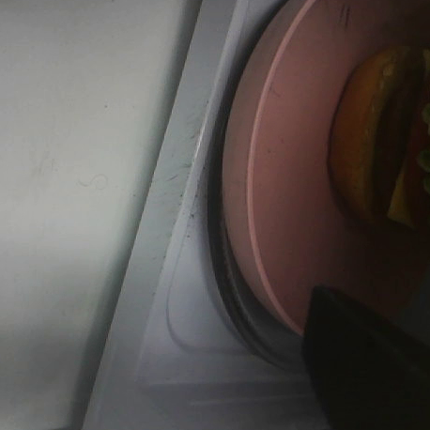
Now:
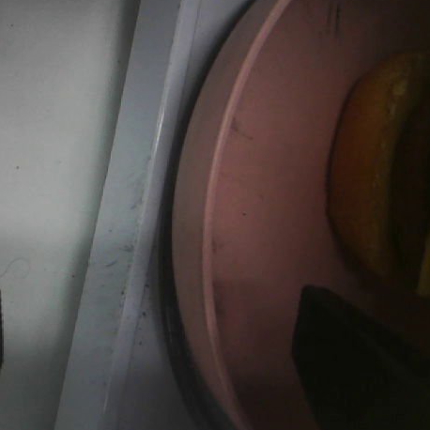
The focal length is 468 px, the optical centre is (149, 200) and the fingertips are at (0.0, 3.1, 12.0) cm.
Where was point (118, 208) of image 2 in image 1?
[179, 139]
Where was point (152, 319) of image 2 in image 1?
[198, 221]
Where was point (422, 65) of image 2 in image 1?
[406, 56]
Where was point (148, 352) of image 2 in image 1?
[193, 244]
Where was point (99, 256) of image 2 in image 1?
[162, 174]
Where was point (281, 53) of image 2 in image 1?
[307, 36]
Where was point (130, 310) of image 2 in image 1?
[186, 208]
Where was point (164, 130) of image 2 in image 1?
[219, 83]
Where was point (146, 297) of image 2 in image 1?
[195, 204]
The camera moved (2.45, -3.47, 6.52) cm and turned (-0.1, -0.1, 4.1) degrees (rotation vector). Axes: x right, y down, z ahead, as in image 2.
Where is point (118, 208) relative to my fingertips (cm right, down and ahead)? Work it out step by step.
In image 1: (179, 139)
Lens distortion: small
Without the rotation = (179, 139) rotated by (0.1, 0.1, -4.1) degrees = (175, 136)
Disparity in y = 136 − 208 = -72 px
Pixels from centre = 136 − 200 = -64 px
Depth = (focal length × move down − pixels from centre × move ahead) ÷ disparity = (468 × (-3.47) − (-64) × 6.52) ÷ (-72) = (-1623.96 − (-417.28)) ÷ (-72) = -1206.68 ÷ (-72) = 16.8 cm
Right of the camera = (x − centre x) × depth ÷ focal length = (118 − 149) × 16.8 ÷ 468 = -1.1 cm
Down from the camera = (y − centre y) × depth ÷ focal length = (208 − 200) × 16.8 ÷ 468 = 0.3 cm
From the fingertips = (right, down, depth) − fingertips = (-1.1, 0.3, 16.8) − (0.0, 3.1, 12.0) = (-1.1, -2.8, 4.8) cm
Would closing now pinch that exact spot? no
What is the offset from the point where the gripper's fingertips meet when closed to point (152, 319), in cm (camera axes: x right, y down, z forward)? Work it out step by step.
In image 1: (198, 221)
Lens distortion: small
Without the rotation = (198, 221) rotated by (0.1, 0.1, -4.1) degrees = (200, 217)
Disparity in y = 217 − 319 = -102 px
Pixels from centre = 217 − 200 = 17 px
Depth = (focal length × move down − pixels from centre × move ahead) ÷ disparity = (468 × (-3.47) − 17 × 6.52) ÷ (-102) = (-1623.96 − 110.84) ÷ (-102) = -1734.8 ÷ (-102) = 17.0 cm
Right of the camera = (x − centre x) × depth ÷ focal length = (152 − 149) × 17.0 ÷ 468 = 0.1 cm
Down from the camera = (y − centre y) × depth ÷ focal length = (319 − 200) × 17.0 ÷ 468 = 4.3 cm
From the fingertips = (right, down, depth) − fingertips = (0.1, 4.3, 17.0) − (0.0, 3.1, 12.0) = (0.1, 1.2, 5.0) cm
Would closing now pinch that exact spot? no
